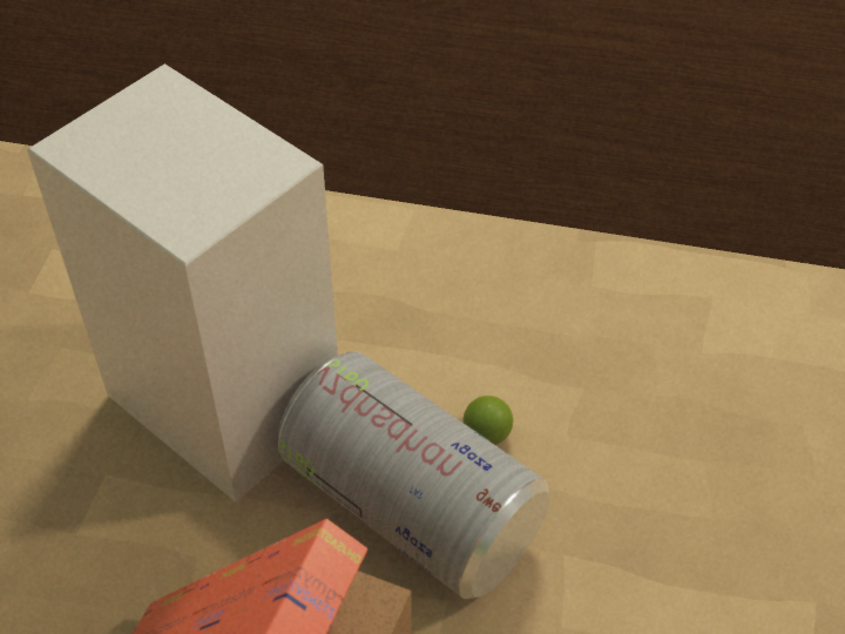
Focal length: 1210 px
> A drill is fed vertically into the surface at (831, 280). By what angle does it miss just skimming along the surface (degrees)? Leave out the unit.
90
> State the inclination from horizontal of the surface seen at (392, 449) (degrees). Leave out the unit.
21
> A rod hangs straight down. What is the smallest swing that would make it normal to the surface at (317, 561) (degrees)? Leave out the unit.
35
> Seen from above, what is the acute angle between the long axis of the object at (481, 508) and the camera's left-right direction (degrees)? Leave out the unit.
40
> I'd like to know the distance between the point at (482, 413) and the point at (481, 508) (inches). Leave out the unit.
3.5
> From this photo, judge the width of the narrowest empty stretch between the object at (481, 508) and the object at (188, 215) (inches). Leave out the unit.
0.2
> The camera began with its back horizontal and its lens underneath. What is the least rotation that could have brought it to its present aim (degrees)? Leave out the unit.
40
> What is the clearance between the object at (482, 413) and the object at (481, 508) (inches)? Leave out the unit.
0.6
